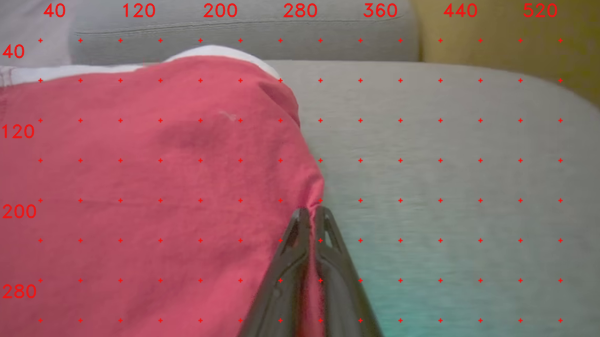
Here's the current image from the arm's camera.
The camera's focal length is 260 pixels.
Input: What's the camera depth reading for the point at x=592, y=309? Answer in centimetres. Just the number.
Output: 10.6
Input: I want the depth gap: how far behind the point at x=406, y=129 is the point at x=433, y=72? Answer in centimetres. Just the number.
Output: 6.4
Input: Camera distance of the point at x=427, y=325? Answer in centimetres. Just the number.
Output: 10.2
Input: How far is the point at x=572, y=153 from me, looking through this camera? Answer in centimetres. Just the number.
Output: 18.1
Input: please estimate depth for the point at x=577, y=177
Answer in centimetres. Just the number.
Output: 16.5
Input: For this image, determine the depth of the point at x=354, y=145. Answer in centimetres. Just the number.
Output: 17.4
